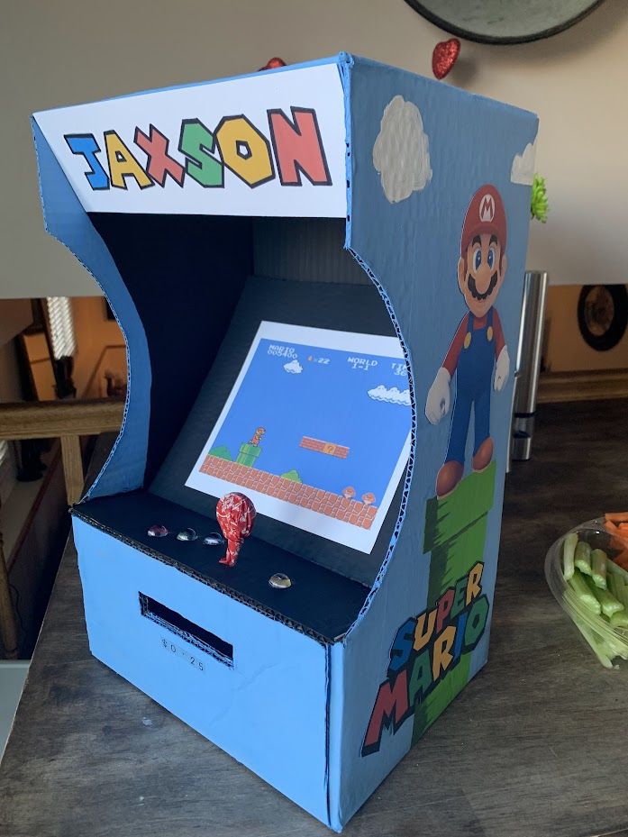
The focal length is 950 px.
the blue painted cardboard depth (centimetres)	64.3
the mario cutout printout depth (centimetres)	65.3
the spot at <434, 714> depth (centimetres)	70.4
the spot at <141, 545> depth (centimetres)	70.0
the spot at <451, 706> depth (centimetres)	72.4
the spot at <604, 577> depth (centimetres)	83.6
dist the mario cutout printout at <474, 341> to the blue painted cardboard at <428, 535> (centimetres)	13.7
the spot at <141, 545> distance from the spot at <434, 714> (centimetres)	25.2
